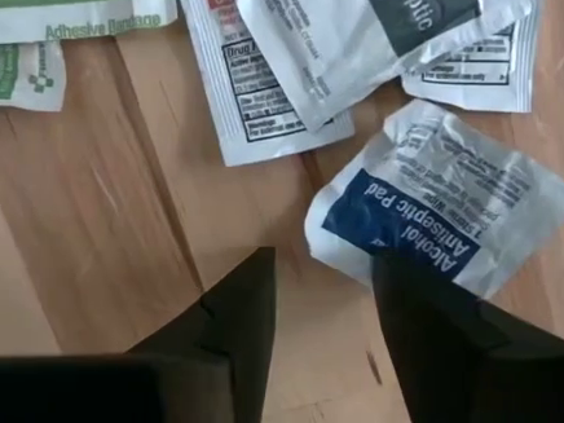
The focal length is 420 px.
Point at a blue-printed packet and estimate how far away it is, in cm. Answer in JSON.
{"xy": [440, 197], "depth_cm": 10.3}
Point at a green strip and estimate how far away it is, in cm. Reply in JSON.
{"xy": [0, 86], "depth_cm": 10.0}
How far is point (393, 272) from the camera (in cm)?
8.8
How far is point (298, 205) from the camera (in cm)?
10.9
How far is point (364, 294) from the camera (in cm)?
11.3
